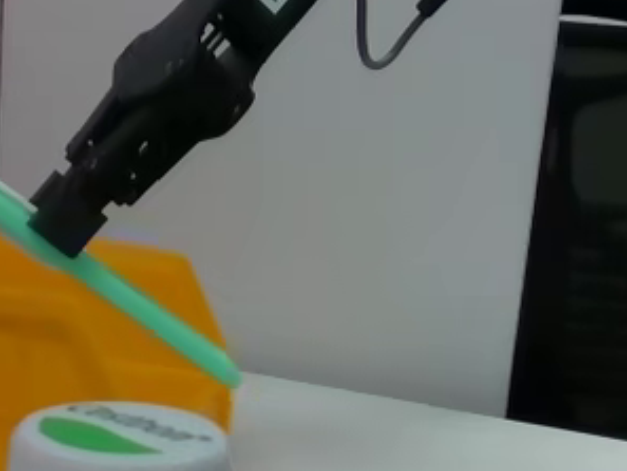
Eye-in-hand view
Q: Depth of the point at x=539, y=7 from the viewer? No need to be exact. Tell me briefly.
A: 864 mm.
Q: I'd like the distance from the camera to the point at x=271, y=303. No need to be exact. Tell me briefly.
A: About 931 mm from the camera.
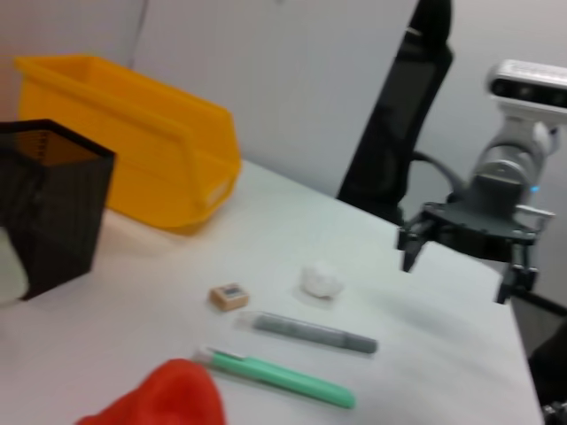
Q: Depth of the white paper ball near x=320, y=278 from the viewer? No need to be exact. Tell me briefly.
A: 538 mm.
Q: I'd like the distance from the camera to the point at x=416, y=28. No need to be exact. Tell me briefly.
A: About 1807 mm from the camera.
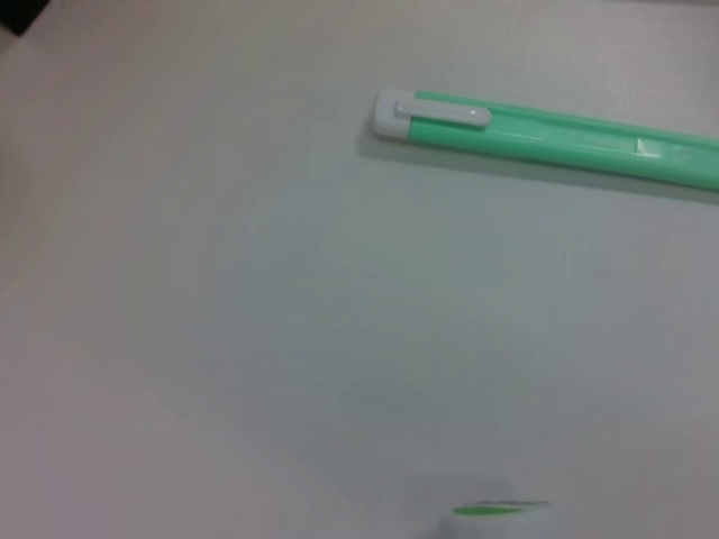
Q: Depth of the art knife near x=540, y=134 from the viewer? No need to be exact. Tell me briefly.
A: 217 mm.
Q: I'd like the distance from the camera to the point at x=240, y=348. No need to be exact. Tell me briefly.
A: About 219 mm from the camera.
